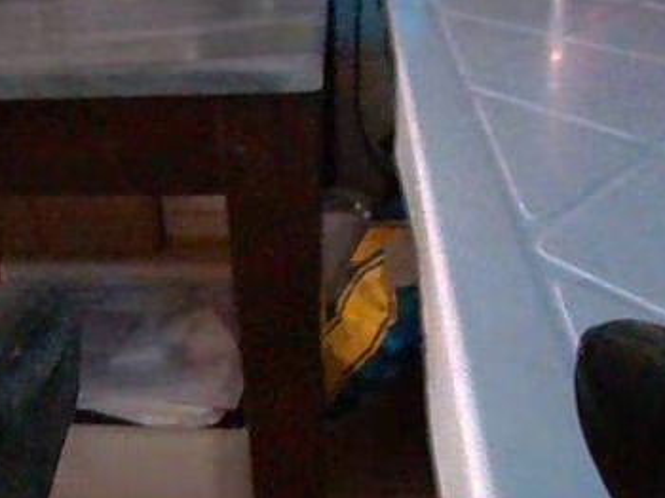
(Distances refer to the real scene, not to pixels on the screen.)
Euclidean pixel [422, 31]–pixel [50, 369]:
44 cm
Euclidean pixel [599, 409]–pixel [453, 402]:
10 cm
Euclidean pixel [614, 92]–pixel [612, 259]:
17 cm
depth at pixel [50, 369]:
8 cm
